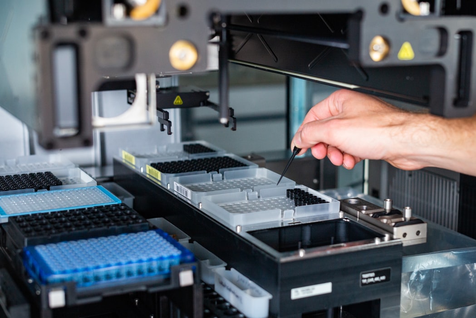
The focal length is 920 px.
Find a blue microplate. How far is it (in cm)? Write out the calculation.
Position in the image: (105, 259)
Opposite edges: (24, 264), (190, 251)
Size in pixels = sqrt((190 - 24)^2 + (264 - 251)^2) = 167 px
Real size ≈ 12.9 cm
Distance = focal length * real size / size in pixels = 920 * 12.9 / 167 = 71.1 cm
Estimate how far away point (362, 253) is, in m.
0.730
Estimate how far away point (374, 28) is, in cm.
64.6
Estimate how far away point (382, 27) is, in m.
0.646
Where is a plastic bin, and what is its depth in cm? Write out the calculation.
Position in the image: (265, 206)
Opposite edges: (202, 207), (339, 204)
Size in pixels = sqrt((339 - 202)^2 + (207 - 204)^2) = 137 px
Real size ≈ 12.1 cm
Distance = focal length * real size / size in pixels = 920 * 12.1 / 137 = 81.3 cm
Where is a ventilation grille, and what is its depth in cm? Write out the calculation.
Position in the image: (426, 195)
Opposite edges: (389, 176), (457, 212)
Size in pixels = sqrt((457 - 389)^2 + (212 - 176)^2) = 77 px
Real size ≈ 8.3 cm
Distance = focal length * real size / size in pixels = 920 * 8.3 / 77 = 99.2 cm
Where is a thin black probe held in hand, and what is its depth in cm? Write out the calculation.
Position in the image: (289, 162)
Opposite edges: (276, 185), (297, 147)
Size in pixels = sqrt((297 - 276)^2 + (185 - 147)^2) = 43 px
Real size ≈ 4.0 cm
Distance = focal length * real size / size in pixels = 920 * 4.0 / 43 = 85.6 cm
